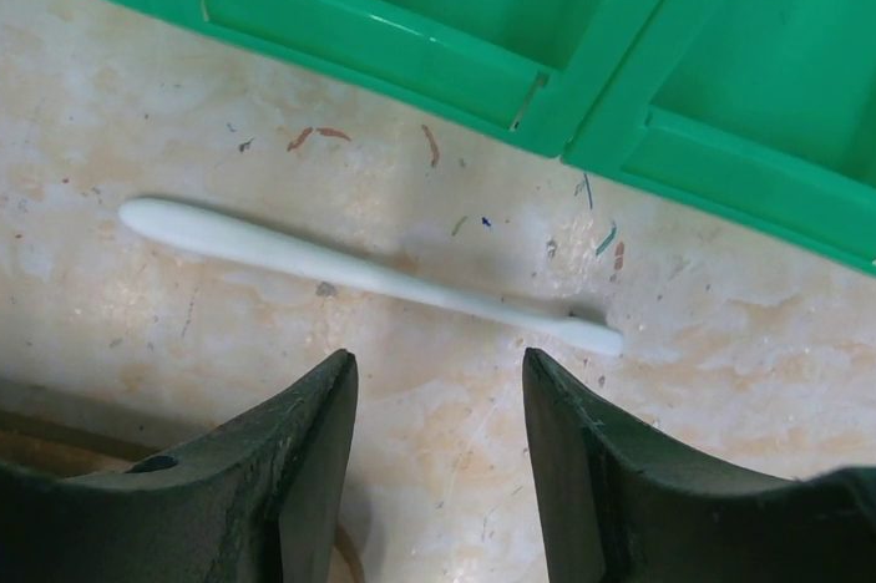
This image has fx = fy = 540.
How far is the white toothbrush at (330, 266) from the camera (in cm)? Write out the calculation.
Real size: about 19.1 cm
Edge pixels: (119, 208), (621, 348)
Size in the image = sqrt((621 - 119)^2 + (348 - 208)^2) = 521 px
Depth = focal length * real size / size in the image = 540 * 19.1 / 521 = 19.8 cm
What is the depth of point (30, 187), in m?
0.19
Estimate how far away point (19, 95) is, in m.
0.18
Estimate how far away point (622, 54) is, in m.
0.12
